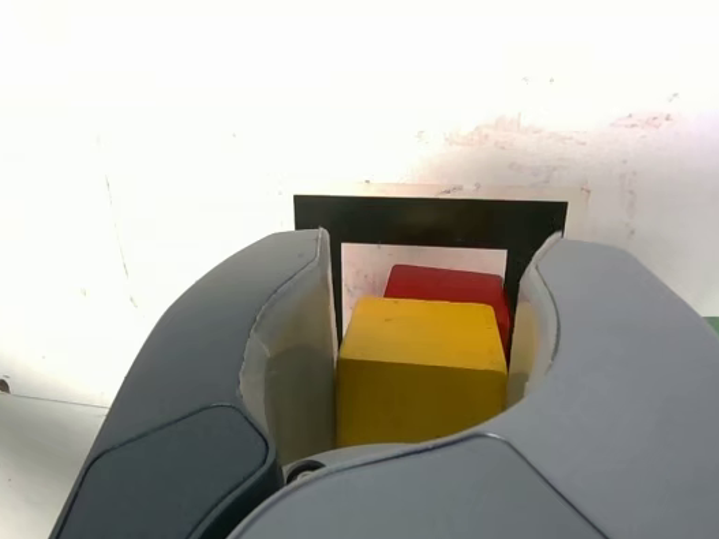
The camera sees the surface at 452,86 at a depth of 180 millimeters.
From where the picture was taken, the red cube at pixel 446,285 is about 193 millimeters away.
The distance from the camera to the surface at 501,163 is 186 millimeters.
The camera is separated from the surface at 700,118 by 172 millimeters.
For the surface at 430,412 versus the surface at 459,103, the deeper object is the surface at 459,103.
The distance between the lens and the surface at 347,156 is 193 millimeters.
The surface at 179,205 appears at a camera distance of 211 millimeters.
